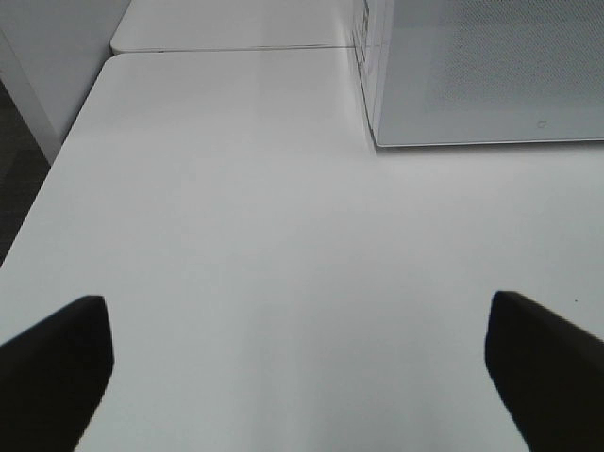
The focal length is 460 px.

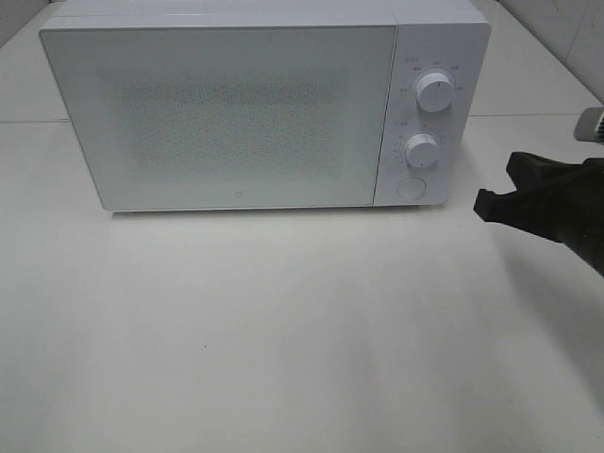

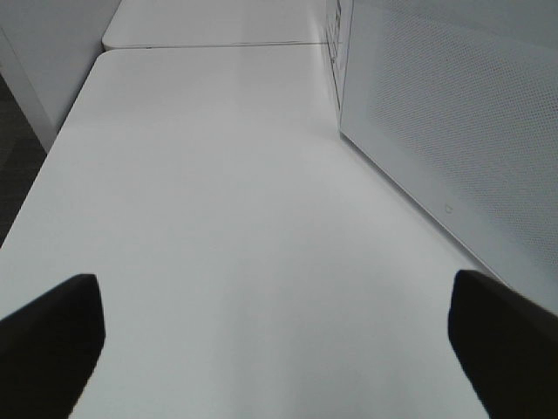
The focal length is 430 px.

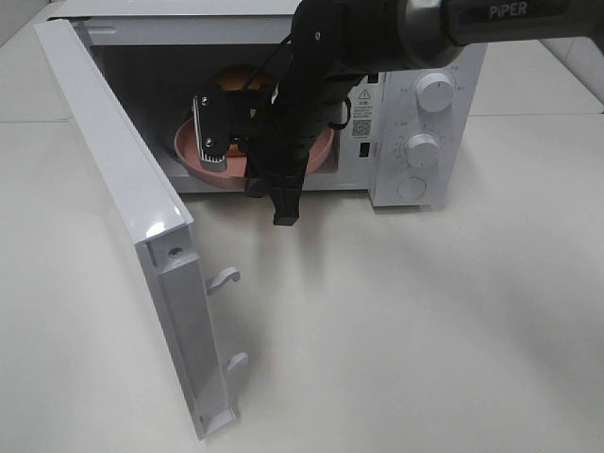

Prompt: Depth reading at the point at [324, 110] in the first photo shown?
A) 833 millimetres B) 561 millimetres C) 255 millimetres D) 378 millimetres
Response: B) 561 millimetres

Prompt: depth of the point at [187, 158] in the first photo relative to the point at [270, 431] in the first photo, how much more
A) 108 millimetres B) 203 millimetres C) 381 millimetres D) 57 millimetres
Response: B) 203 millimetres

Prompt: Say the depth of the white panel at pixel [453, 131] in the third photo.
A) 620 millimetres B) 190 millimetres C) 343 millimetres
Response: C) 343 millimetres

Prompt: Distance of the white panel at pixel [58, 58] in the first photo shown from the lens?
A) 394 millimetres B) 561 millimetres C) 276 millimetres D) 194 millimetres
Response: B) 561 millimetres

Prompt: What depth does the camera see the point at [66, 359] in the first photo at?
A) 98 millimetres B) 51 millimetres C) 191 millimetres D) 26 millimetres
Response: A) 98 millimetres

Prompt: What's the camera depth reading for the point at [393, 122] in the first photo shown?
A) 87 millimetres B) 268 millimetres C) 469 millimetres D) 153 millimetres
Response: C) 469 millimetres

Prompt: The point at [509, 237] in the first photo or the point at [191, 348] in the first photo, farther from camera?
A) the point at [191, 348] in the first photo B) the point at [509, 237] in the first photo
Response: B) the point at [509, 237] in the first photo

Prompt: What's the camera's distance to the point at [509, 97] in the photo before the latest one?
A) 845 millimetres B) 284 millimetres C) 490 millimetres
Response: B) 284 millimetres

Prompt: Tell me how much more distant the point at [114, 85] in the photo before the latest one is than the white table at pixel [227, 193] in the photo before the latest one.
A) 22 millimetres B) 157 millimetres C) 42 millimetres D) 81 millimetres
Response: B) 157 millimetres

